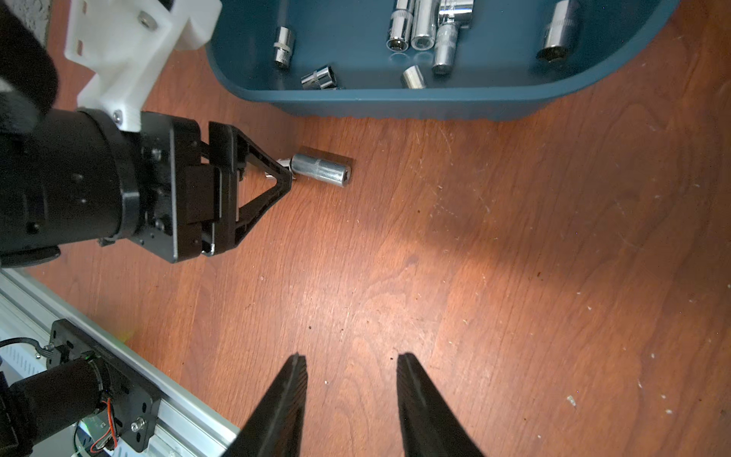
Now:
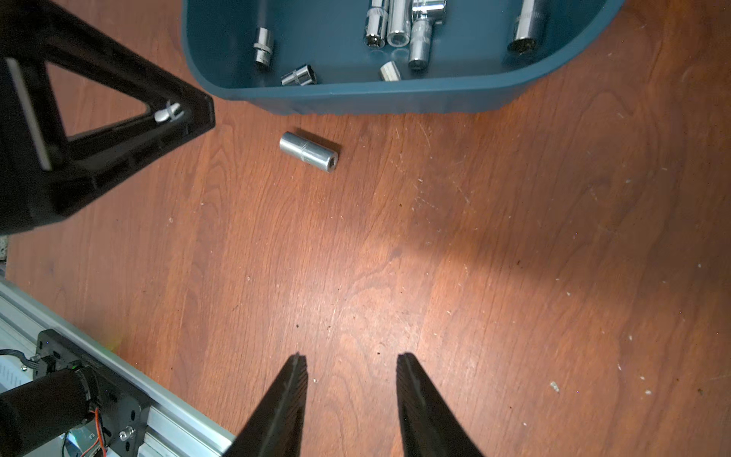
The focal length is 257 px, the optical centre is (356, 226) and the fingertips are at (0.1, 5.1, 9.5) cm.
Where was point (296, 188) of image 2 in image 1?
[312, 189]
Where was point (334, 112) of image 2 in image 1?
[354, 115]
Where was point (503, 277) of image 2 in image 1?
[522, 289]
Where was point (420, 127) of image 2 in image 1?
[441, 133]
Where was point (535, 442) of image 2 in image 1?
[549, 454]
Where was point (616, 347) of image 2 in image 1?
[637, 364]
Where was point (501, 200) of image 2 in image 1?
[523, 210]
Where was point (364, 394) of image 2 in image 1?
[376, 398]
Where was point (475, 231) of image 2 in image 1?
[495, 241]
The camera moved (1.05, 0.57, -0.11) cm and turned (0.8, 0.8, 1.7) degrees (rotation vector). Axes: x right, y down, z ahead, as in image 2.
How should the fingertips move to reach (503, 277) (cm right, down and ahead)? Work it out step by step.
In image 1: (522, 289)
Lens distortion: small
Corrected for the turn = (522, 289) rotated by (-0.8, -0.8, -1.7) degrees = (519, 287)
Disparity in x = 519 - 503 = 16 px
Pixels from centre = 519 - 356 = 163 px
Depth = (focal length * move right - pixels from centre * move ahead) / disparity = (257 * 1.05 - 163 * (-0.11)) / 16 = (269.85 - (-17.93)) / 16 = 287.78 / 16 = 18.0 cm
Right of the camera: about 10.3 cm
Down from the camera: about 3.4 cm
From the fingertips = (right, down, depth) - fingertips = (10.3, 3.4, 18.0) - (0.1, 5.1, 9.5) = (10.2, -1.7, 8.5) cm
Between the fingers? no
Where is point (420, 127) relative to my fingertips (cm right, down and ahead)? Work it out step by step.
In image 1: (441, 133)
Lens distortion: small
Corrected for the turn = (441, 133) rotated by (-0.8, -0.8, -1.7) degrees = (434, 135)
Disparity in x = 434 - 420 = 14 px
Pixels from centre = 434 - 356 = 78 px
Depth = (focal length * move right - pixels from centre * move ahead) / disparity = (257 * 1.05 - 78 * (-0.11)) / 14 = (269.85 - (-8.58)) / 14 = 278.43 / 14 = 19.9 cm
Right of the camera: about 4.9 cm
Down from the camera: about -7.2 cm
From the fingertips = (right, down, depth) - fingertips = (4.9, -7.2, 19.9) - (0.1, 5.1, 9.5) = (4.8, -12.3, 10.4) cm
Between the fingers? no
